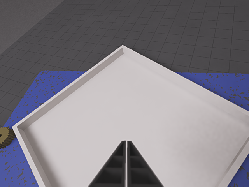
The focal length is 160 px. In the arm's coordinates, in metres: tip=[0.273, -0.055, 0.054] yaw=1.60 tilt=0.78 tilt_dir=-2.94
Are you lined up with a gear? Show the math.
Gear: pixel (6, 137)
Going straight down, the gripper lands at: (138, 171)
Offset right in the image ≈ -0.200 m
Offset up in the image ≈ 0.050 m
Image right, in the arm's axes = (cos(yaw), sin(yaw)) = (cos(1.60), sin(1.60)) = (-0.029, 1.000)
Image up, in the arm's axes = (-sin(yaw), cos(yaw)) = (-1.000, -0.029)
Move = offset right · image right + offset up · image up = -0.200 · (-0.029, 1.000) + 0.050 · (-1.000, -0.029) = (-0.044, -0.201) m
Target = tip + move = (0.273, -0.055) + (-0.044, -0.201) = (0.229, -0.256) m
Length of the move = √((-0.044)² + (-0.201)²) = 0.206 m
Lined up (within 0.02 m)? 0.206 ≥ 0.02, so no
